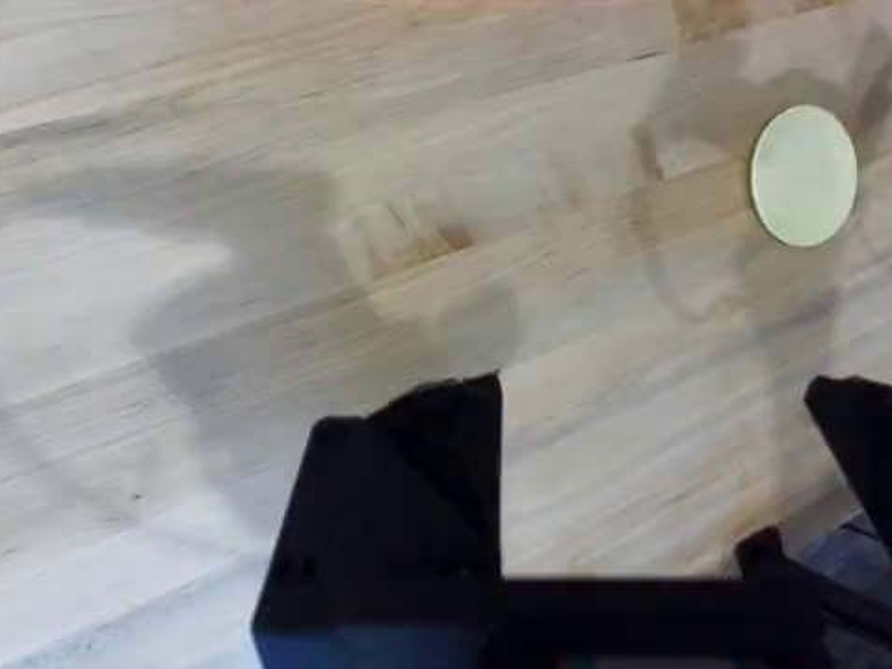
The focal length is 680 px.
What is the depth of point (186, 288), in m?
0.40
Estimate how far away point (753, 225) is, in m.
0.56
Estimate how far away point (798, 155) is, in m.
0.56
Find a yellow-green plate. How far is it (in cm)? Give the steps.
Pixel: (801, 160)
Opposite edges: (804, 106), (804, 246)
Apparent span = 246 − 106 = 140 px
Actual span ≈ 11.4 cm
Distance from the camera = focal length × actual span ÷ apparent span = 680 × 11.4 ÷ 140 = 55.4 cm
